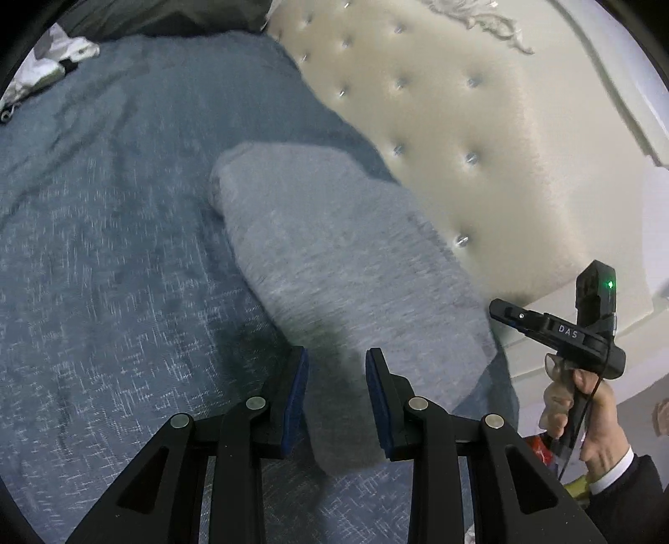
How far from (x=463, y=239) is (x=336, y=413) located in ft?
1.16

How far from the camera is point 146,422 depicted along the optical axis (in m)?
0.12

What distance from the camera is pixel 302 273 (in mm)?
175

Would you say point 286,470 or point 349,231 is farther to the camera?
point 349,231

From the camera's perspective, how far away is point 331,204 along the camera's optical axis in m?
0.22

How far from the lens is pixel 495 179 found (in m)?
0.32

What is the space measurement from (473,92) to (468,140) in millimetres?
91

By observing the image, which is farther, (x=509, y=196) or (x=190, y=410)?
(x=509, y=196)

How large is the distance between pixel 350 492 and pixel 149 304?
0.21 meters

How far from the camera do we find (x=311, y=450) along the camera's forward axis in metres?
0.17

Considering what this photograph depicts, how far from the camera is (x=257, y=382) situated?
17.2 centimetres

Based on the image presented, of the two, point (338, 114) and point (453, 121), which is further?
point (338, 114)

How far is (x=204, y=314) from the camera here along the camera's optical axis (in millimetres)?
174

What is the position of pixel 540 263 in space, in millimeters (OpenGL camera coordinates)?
(307, 37, -306)

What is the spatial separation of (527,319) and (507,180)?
226 millimetres

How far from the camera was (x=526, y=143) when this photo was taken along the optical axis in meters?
0.26

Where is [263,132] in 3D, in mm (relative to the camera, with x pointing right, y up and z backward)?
(-112, 226, -314)

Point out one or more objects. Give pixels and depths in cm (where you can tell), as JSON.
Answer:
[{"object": "cream tufted headboard", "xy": [481, 126], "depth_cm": 29.9}, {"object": "blue bedspread", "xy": [105, 251]}, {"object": "grey folded garment", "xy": [335, 234], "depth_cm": 20.3}]
